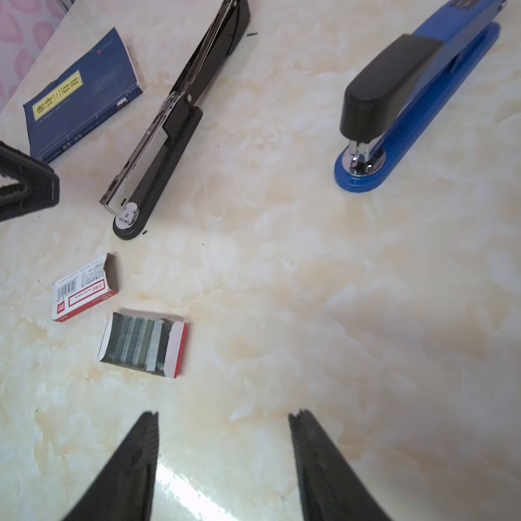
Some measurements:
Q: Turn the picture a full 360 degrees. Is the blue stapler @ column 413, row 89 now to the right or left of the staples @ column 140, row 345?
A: right
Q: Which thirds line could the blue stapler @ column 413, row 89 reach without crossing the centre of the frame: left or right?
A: right
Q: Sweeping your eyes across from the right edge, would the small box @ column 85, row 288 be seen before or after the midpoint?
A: after
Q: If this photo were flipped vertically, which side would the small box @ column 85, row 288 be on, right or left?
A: left
